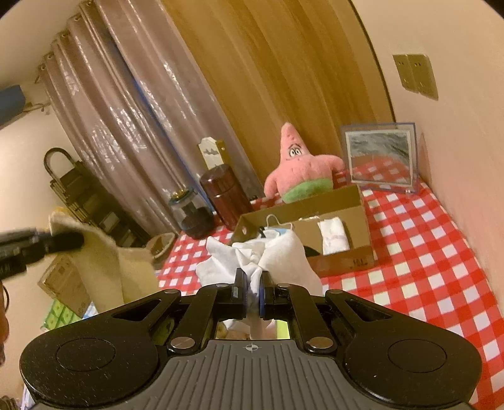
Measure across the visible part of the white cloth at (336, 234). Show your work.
Physical span: about 5.3 cm
Edges: (322, 238), (345, 232)
Apparent span = sqrt((345 - 322)^2 + (238 - 232)^2) = 24 px
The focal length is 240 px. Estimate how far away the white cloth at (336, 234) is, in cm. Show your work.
Distance = focal length * physical span / apparent span = 240 * 5.3 / 24 = 53.0 cm
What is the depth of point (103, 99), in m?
1.501
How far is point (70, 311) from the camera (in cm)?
122.4
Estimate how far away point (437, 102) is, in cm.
30.2
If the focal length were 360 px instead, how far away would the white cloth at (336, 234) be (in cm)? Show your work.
Distance = focal length * physical span / apparent span = 360 * 5.3 / 24 = 79.5 cm
